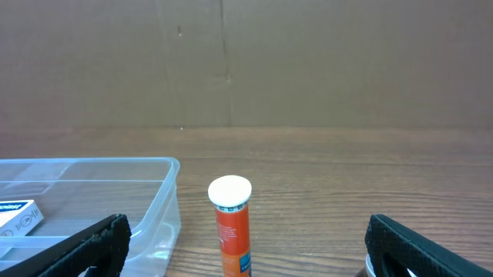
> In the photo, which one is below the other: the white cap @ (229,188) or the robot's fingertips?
The robot's fingertips appear below the white cap @ (229,188) in the photo.
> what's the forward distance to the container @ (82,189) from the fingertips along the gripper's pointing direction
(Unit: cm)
Approximately 21.6 centimeters.
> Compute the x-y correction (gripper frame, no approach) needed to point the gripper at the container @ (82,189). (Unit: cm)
The gripper should go 23.1 centimeters left and 14.3 centimeters down.
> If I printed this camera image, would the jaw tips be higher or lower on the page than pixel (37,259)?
The jaw tips are higher in the camera image.
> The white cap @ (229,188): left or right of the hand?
Confirmed: left.
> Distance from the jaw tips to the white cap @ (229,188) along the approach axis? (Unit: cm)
Something like 9.2 centimeters.
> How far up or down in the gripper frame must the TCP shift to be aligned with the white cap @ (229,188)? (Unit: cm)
You'd move 4.8 centimeters down.
